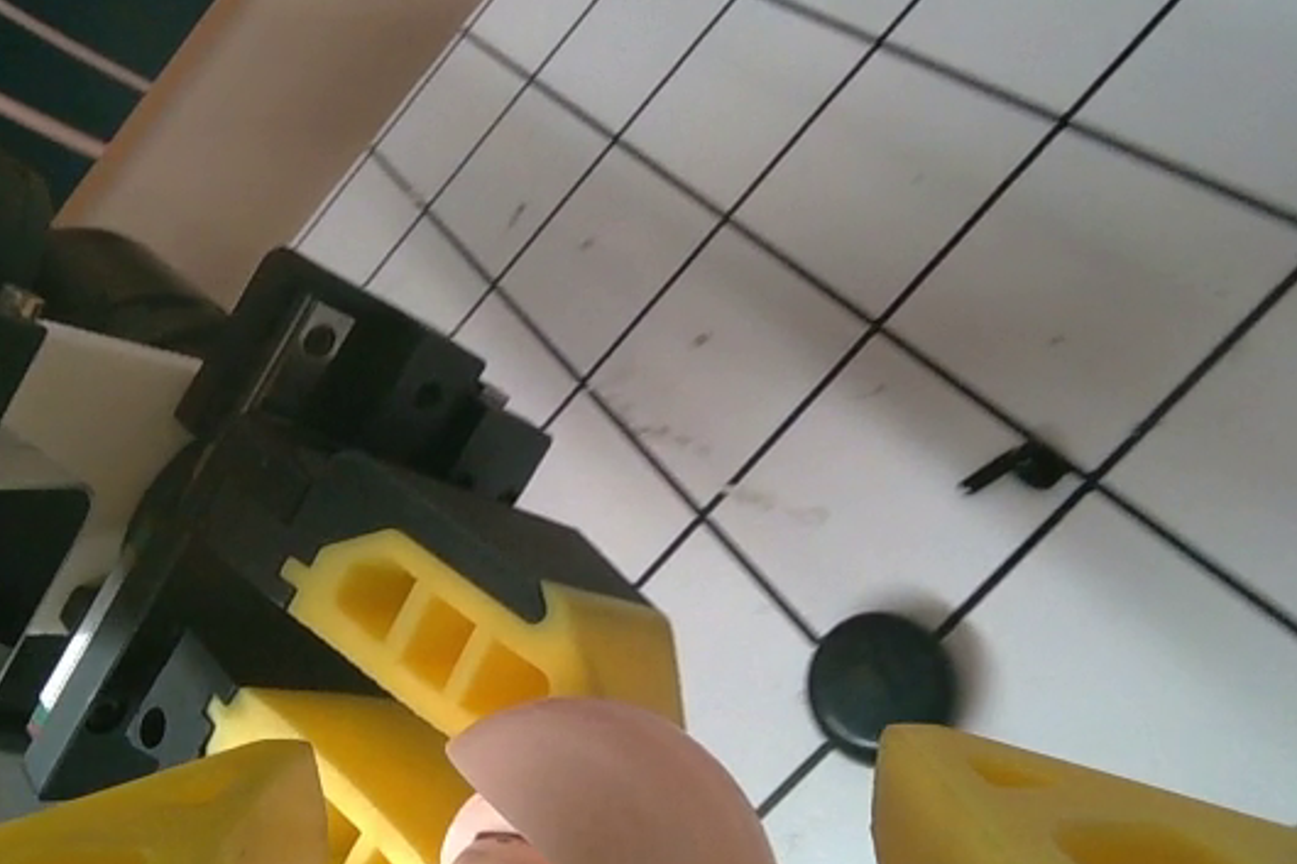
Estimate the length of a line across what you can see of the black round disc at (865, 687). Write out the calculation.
Real size ~ 4.7 cm
Edges: (810, 715), (944, 648)
Size in the image = sqrt((944 - 810)**2 + (715 - 648)**2) = 150 px
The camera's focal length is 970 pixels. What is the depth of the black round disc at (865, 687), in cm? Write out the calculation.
Depth = focal length * real size / size in the image = 970 * 4.7 / 150 = 30.4 cm
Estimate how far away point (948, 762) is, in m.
0.079
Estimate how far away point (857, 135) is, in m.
0.413
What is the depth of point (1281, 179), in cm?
30.4
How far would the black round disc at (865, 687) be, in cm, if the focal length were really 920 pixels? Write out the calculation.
Depth = focal length * real size / size in the image = 920 * 4.7 / 150 = 28.8 cm
